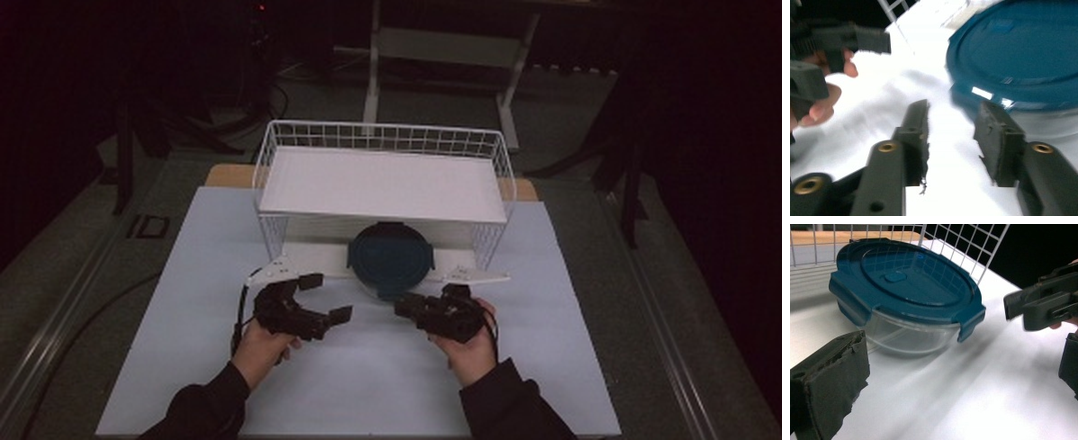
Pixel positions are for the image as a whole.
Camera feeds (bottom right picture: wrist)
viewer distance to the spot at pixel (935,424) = 18.0 cm
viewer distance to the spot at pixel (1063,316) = 15.3 cm
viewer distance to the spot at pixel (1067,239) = 55.3 cm
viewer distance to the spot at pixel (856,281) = 18.6 cm
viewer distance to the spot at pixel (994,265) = 71.5 cm
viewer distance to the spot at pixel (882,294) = 18.2 cm
